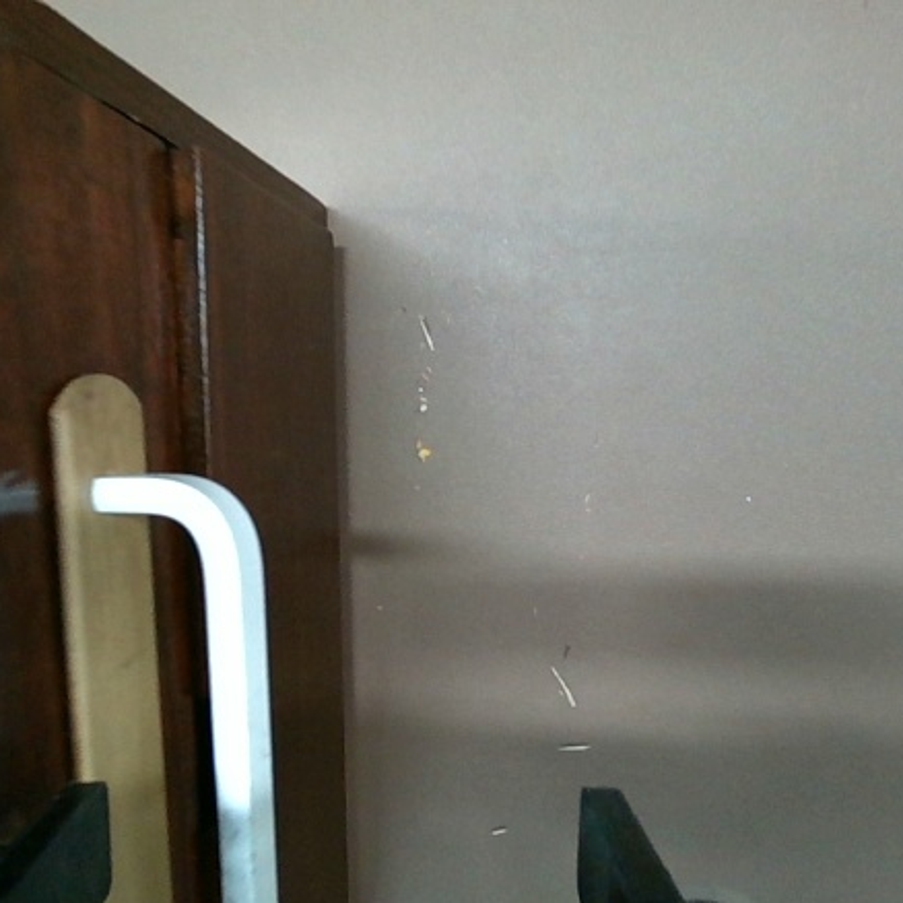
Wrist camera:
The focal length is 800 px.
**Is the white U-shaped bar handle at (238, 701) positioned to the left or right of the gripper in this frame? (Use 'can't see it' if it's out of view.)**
left

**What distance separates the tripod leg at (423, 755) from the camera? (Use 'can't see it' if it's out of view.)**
can't see it

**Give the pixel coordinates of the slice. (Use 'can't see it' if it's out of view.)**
can't see it

